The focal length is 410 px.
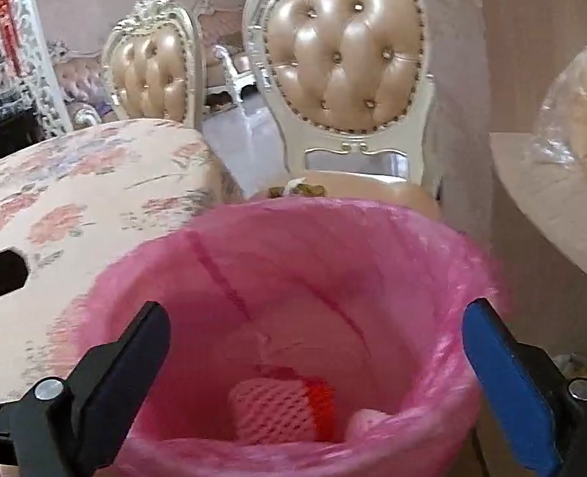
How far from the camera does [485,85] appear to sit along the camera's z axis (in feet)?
1.018

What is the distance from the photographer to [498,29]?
271mm

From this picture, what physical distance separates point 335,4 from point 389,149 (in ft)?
1.220

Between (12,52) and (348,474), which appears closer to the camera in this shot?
(348,474)

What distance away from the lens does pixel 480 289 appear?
0.194 metres

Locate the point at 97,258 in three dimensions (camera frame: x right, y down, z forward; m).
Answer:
(-0.184, 0.022, 0.350)

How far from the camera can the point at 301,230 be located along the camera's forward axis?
0.322 meters

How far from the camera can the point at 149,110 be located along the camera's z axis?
4.460 feet

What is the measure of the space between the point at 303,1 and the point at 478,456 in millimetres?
969

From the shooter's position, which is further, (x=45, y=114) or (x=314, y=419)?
(x=45, y=114)

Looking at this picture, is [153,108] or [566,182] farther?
[153,108]

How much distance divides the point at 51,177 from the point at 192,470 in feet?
2.257

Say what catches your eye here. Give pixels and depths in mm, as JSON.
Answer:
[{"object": "pink-lined bin", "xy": [288, 476], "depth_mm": 130}]

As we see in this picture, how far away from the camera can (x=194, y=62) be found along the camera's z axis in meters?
1.221

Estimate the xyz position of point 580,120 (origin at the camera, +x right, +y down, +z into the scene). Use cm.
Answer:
(19.1, -7.5, 21.3)

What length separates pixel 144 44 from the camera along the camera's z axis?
1295 mm

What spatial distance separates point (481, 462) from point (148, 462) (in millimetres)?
295

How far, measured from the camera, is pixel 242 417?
0.312 meters
